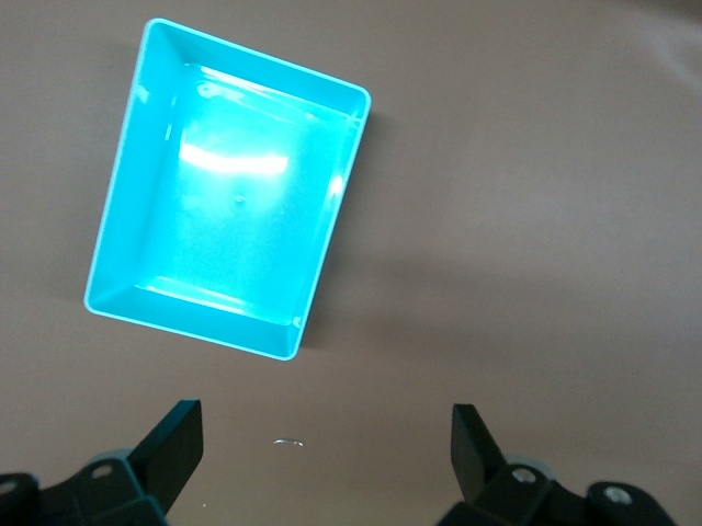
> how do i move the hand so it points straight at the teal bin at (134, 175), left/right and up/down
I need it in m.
Left by 0.244 m and up by 0.139 m.
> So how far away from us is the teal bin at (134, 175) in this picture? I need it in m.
Approximately 0.488 m.
